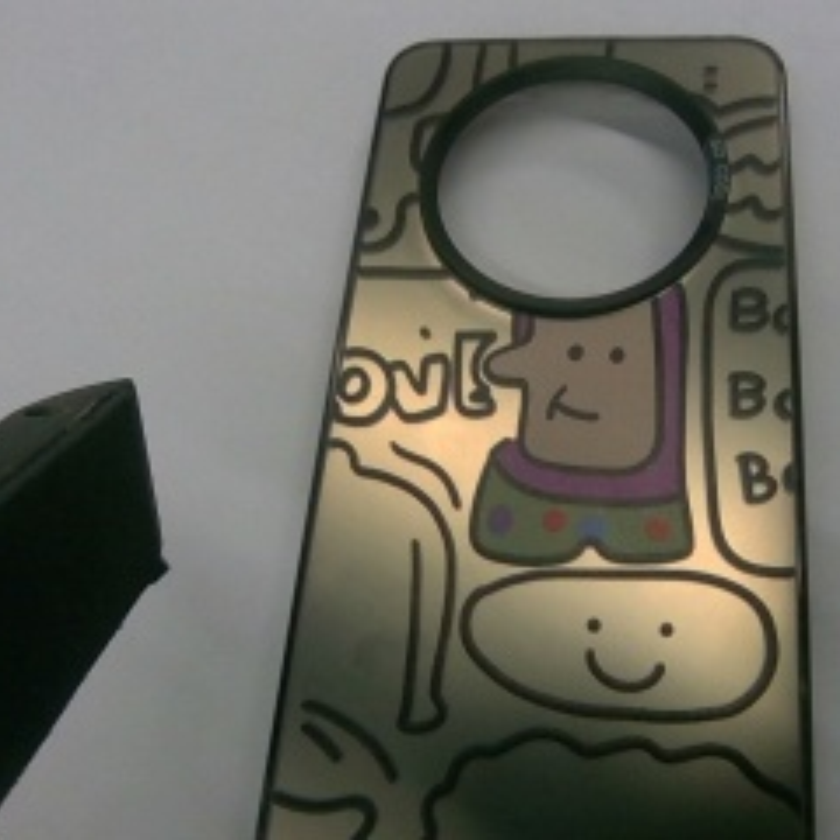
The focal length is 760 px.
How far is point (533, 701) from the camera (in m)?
0.112
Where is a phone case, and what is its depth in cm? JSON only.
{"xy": [547, 666], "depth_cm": 11.3}
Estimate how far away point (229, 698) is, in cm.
12.6
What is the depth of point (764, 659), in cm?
11.1
